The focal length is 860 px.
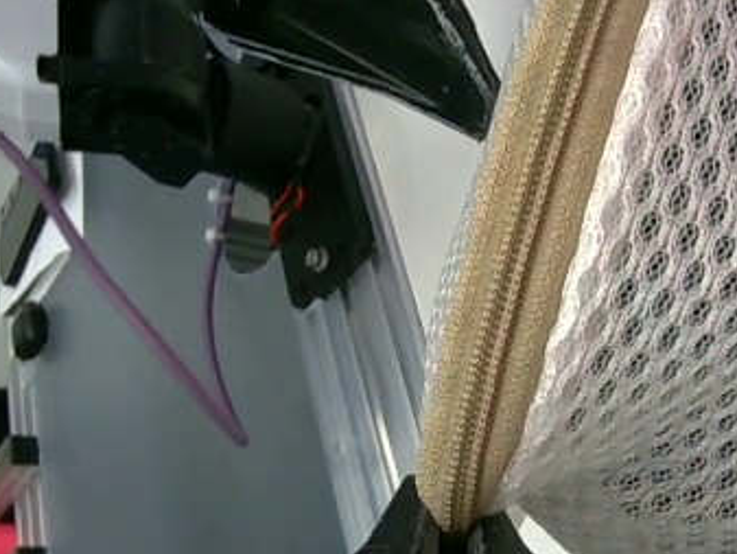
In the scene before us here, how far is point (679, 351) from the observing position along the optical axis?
0.370ft

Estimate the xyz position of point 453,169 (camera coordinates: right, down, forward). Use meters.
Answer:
(0.043, -0.052, 0.427)

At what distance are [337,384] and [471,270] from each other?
0.371m

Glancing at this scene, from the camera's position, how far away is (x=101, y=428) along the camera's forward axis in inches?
29.08

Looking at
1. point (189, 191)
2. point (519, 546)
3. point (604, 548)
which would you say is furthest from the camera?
point (189, 191)

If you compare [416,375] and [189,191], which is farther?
[189,191]

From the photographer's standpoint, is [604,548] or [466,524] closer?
[466,524]

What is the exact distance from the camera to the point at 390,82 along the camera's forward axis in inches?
8.13

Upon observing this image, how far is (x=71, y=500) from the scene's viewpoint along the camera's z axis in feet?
2.542

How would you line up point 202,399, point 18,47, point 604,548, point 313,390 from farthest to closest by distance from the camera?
point 202,399 → point 313,390 → point 18,47 → point 604,548

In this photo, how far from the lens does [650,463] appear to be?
0.398 feet

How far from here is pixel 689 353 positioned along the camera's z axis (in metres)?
0.113

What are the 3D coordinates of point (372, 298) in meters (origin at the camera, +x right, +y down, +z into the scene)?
(0.003, 0.012, 0.460)

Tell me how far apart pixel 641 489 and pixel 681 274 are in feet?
0.115

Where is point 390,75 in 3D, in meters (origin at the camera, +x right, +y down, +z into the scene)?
(0.006, -0.046, 0.206)

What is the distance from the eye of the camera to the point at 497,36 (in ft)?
1.360

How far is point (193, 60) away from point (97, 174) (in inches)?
15.78

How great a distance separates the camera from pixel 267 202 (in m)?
0.544

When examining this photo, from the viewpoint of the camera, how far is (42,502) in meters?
0.833

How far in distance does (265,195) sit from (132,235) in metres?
0.236

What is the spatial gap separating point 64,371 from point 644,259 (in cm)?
79.5

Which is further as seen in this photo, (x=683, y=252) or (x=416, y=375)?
(x=416, y=375)

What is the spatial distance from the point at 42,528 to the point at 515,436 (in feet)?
2.666
